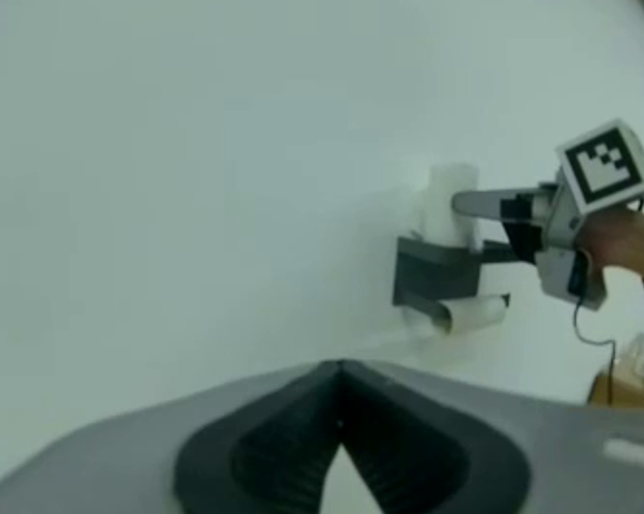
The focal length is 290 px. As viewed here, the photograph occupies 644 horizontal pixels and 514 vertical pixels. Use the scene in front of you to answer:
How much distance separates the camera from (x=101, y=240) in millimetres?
258

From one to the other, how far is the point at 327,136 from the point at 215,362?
292mm

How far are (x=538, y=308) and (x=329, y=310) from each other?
0.473m

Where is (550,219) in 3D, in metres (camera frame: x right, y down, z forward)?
(0.202, -0.028, 0.219)

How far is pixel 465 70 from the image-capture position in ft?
1.206

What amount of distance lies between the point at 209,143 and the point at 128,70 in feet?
0.394

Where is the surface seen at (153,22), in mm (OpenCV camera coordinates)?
(-183, -246, 227)

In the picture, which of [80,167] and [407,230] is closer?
[80,167]

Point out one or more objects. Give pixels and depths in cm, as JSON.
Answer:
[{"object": "roll", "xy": [443, 223], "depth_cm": 32.6}]

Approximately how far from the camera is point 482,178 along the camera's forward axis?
1.349 ft

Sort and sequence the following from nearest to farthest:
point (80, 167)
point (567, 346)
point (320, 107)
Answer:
1. point (80, 167)
2. point (320, 107)
3. point (567, 346)

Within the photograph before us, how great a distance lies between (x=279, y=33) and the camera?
27.4cm

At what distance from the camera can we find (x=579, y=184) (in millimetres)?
186

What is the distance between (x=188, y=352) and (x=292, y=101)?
30.6cm

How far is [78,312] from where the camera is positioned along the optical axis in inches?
10.28

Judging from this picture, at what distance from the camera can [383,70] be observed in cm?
32.4

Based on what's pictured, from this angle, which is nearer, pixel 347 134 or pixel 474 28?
pixel 347 134

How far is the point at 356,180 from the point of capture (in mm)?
339
